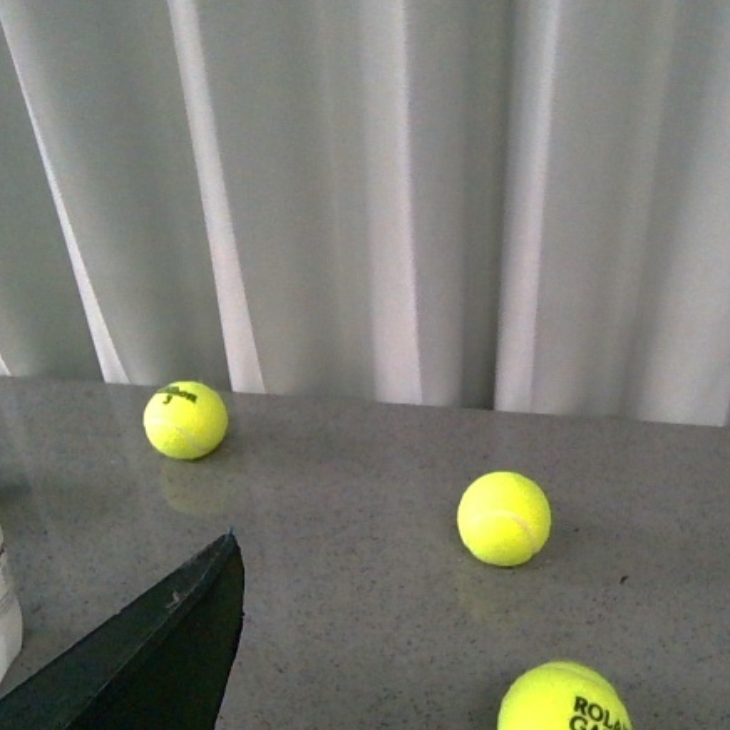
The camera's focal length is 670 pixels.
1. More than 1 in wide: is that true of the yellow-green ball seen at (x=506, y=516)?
yep
